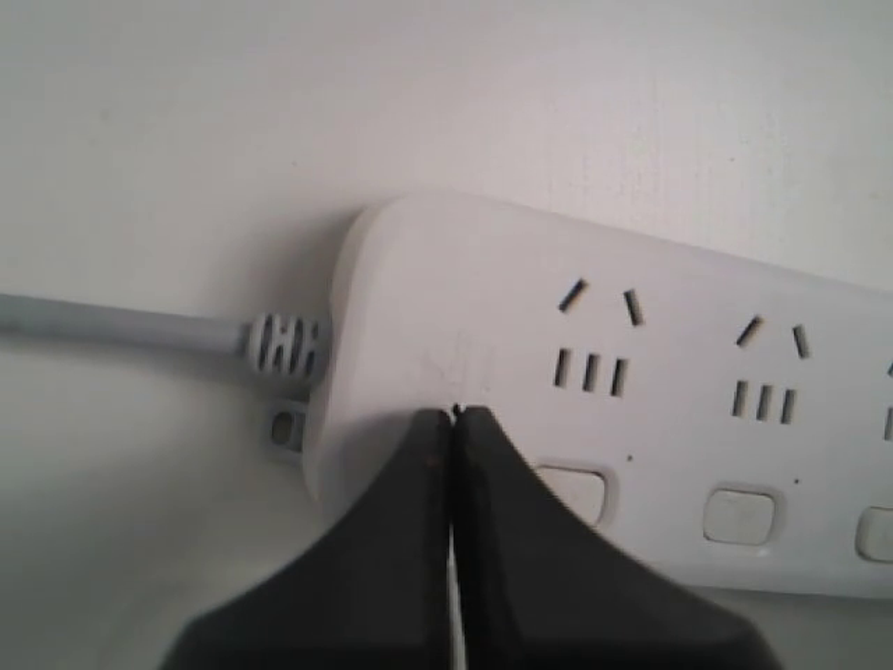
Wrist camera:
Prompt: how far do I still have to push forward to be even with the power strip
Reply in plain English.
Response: The axial distance from the jaws to the power strip is 2.5 cm.

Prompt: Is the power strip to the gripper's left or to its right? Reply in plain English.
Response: The power strip is positioned to the gripper's right.

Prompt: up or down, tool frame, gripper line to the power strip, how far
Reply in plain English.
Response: In the eye-in-hand camera, the up/down gap between the gripper's aim and the power strip is 0.5 cm up.

